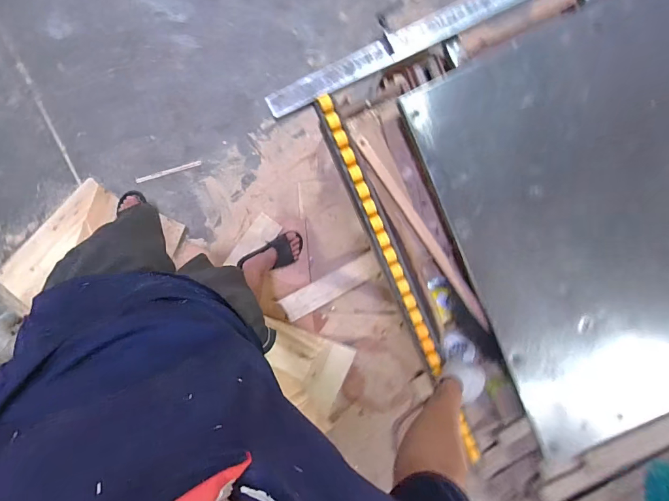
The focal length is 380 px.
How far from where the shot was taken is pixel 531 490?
140.9cm

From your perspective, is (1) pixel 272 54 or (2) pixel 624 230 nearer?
(2) pixel 624 230

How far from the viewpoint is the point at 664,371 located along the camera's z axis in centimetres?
97.1

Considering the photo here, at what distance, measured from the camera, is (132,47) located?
1.201 metres

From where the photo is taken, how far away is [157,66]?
4.019 ft

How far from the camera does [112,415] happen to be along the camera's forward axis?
0.802 feet

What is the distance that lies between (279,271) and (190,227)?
1.186 ft

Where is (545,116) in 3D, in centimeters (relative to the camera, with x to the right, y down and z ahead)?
(38.8, -25.1, 75.9)

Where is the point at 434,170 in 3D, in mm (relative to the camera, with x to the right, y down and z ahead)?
(181, -150, 737)

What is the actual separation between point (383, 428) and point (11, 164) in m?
1.644

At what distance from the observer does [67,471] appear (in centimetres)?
19.3

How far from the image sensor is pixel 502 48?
73.8 centimetres

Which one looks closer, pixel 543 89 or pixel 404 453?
pixel 404 453

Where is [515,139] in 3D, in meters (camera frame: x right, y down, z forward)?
(0.326, -0.205, 0.741)

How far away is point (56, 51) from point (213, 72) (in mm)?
503

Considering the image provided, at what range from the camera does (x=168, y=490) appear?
0.663ft

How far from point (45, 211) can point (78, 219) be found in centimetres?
12.3

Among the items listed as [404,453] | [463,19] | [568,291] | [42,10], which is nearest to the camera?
[404,453]

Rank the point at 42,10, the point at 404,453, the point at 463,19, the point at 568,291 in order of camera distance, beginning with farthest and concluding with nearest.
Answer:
the point at 42,10 → the point at 568,291 → the point at 463,19 → the point at 404,453

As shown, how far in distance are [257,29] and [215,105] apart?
11.70 inches

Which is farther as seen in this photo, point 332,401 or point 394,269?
point 332,401

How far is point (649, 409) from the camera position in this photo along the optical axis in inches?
39.95

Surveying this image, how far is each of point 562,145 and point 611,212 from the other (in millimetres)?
187
